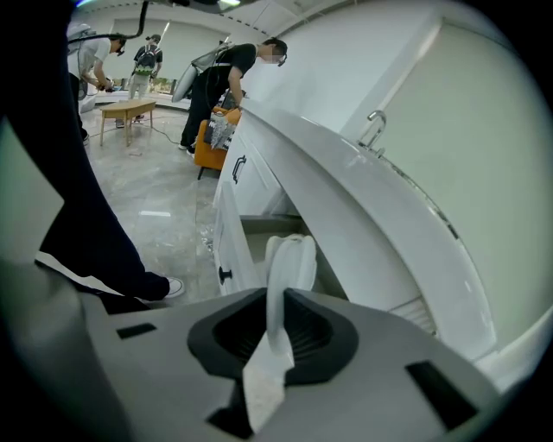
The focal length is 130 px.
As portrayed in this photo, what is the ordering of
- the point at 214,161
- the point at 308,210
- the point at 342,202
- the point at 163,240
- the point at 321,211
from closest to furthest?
the point at 342,202 < the point at 321,211 < the point at 308,210 < the point at 163,240 < the point at 214,161

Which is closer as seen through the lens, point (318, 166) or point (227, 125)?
point (318, 166)

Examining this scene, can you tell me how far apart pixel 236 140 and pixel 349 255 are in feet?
2.392

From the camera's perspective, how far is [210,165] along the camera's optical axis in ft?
3.378

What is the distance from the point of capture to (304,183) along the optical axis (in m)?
0.231

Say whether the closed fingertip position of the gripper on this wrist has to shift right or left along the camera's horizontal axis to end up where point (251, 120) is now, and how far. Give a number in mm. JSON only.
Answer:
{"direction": "left", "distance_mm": 103}

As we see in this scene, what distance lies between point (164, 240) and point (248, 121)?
0.791 meters

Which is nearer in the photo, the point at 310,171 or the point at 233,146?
the point at 310,171

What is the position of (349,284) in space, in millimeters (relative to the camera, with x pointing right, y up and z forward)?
(98, -83, 155)

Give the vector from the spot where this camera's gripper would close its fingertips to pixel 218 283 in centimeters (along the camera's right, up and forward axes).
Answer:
(-31.9, -28.0, 54.0)

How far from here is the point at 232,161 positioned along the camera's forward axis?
63.3cm

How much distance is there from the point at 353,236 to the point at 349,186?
6.7 cm

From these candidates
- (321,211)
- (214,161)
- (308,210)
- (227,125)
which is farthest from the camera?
(214,161)

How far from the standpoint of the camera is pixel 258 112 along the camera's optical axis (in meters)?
0.326

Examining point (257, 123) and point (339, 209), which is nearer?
point (339, 209)

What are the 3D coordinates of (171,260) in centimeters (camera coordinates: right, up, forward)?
(-58.4, -20.5, 59.1)

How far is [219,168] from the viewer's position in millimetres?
1081

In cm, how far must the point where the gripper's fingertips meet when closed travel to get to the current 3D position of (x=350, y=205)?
14.0

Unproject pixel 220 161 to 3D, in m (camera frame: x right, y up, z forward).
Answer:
(-0.492, 0.544, 1.021)

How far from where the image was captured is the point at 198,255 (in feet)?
2.260

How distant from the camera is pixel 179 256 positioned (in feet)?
2.050

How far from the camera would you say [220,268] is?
0.226 metres

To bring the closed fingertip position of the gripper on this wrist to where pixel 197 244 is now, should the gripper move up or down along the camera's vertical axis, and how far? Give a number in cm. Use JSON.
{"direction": "down", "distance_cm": 7.9}

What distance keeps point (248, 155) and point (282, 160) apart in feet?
0.784

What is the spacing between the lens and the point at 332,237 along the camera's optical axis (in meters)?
0.183

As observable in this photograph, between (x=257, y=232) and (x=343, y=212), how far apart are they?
226 mm

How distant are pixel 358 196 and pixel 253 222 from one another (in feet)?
0.750
